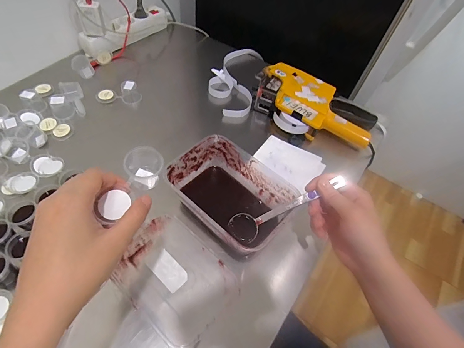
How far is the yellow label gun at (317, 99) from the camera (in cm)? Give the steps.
Edges: (259, 83), (371, 139)
Physical size: about 24.4 cm
Size in the image = sqrt((371 - 259)^2 + (139 - 83)^2) = 125 px
Focal length: about 270 px
Distance = focal length * physical size / size in the image = 270 * 24.4 / 125 = 52.7 cm
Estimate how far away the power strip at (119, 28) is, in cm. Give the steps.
Edges: (80, 48), (169, 15)
Physical size: about 22.8 cm
Size in the image = sqrt((169 - 80)^2 + (48 - 15)^2) = 95 px
Distance = focal length * physical size / size in the image = 270 * 22.8 / 95 = 64.8 cm
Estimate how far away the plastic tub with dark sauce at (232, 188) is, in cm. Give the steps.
Edges: (175, 158), (273, 232)
Physical size: about 18.2 cm
Size in the image = sqrt((273 - 175)^2 + (232 - 158)^2) = 123 px
Distance = focal length * physical size / size in the image = 270 * 18.2 / 123 = 40.0 cm
